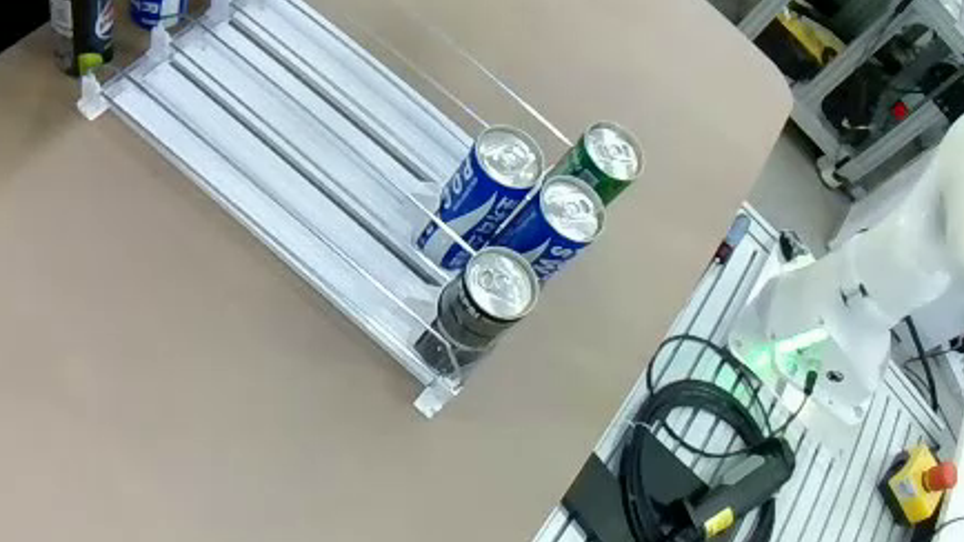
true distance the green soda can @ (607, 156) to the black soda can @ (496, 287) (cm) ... 14.3
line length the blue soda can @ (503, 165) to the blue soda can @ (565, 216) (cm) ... 5.5
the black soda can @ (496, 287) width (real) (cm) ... 4.7
